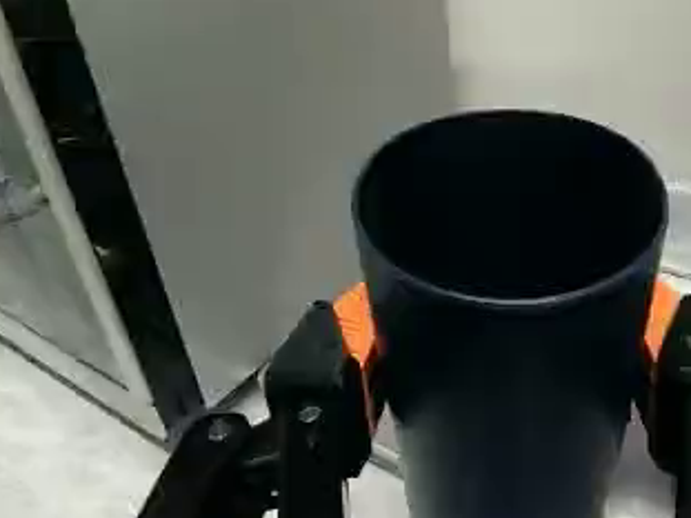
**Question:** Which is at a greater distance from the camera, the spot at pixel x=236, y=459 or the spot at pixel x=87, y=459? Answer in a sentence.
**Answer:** Out of the spot at pixel x=236, y=459 and the spot at pixel x=87, y=459, the one further from the camera is the spot at pixel x=87, y=459.

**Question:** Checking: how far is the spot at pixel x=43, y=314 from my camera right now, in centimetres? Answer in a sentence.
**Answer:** The spot at pixel x=43, y=314 sits 46.2 centimeters from the camera.

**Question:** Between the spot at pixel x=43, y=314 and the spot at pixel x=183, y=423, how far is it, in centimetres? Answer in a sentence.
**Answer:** The distance of the spot at pixel x=183, y=423 from the spot at pixel x=43, y=314 is about 12.8 centimeters.

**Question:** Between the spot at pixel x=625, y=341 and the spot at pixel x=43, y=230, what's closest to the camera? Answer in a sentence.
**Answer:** Checking the spot at pixel x=625, y=341 against the spot at pixel x=43, y=230, the one with less depth is the spot at pixel x=625, y=341.

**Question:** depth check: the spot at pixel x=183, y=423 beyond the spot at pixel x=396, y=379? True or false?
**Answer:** true

